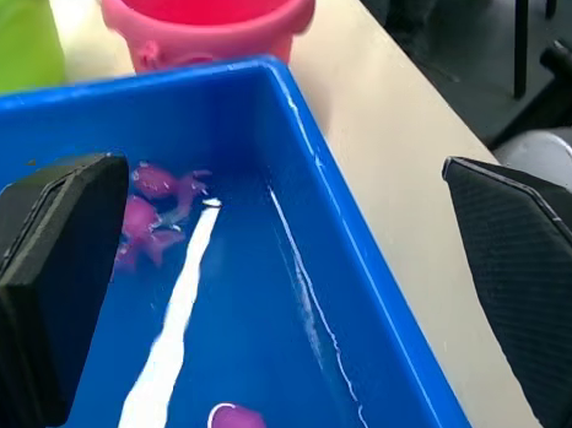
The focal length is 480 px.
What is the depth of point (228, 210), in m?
0.227
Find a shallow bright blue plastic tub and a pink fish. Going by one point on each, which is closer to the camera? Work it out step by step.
Shallow bright blue plastic tub: pixel (382, 345), depth ≈ 14.0 cm
Pink fish: pixel (231, 422), depth ≈ 16.6 cm
Comparison: 14.0 < 16.6
Closer: shallow bright blue plastic tub
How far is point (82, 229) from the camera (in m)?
0.070
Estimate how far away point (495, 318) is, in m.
0.082
